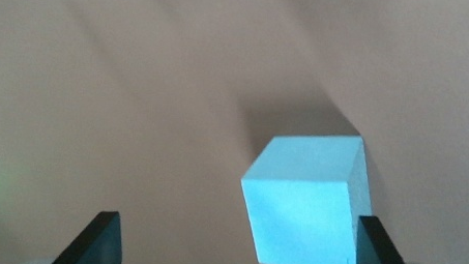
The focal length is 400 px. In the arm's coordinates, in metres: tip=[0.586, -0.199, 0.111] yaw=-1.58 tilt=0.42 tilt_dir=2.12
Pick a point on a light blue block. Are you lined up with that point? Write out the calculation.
Light blue block: at (306, 194)
Going straight down, the gripper lands at: (310, 127)
Offset right in the picture ≈ 0.013 m
Offset up in the picture ≈ -0.013 m
Picture right, in the arm's axes = (cos(yaw), sin(yaw)) = (cos(-1.58), sin(-1.58)) = (-0.009, -1.000)
Picture up, in the arm's axes = (-sin(yaw), cos(yaw)) = (1.000, -0.009)
Move = offset right * picture right + offset up * picture up = 0.013 * (-0.009, -1.000) + (-0.013) * (1.000, -0.009) = (-0.013, -0.013) m
Target = tip + move = (0.586, -0.199) + (-0.013, -0.013) = (0.573, -0.212) m
Distance to move = sqrt((-0.013)^2 + (-0.013)^2) = 0.018 m
Lined up (within 0.02 m)? 0.018 < 0.02, so yes
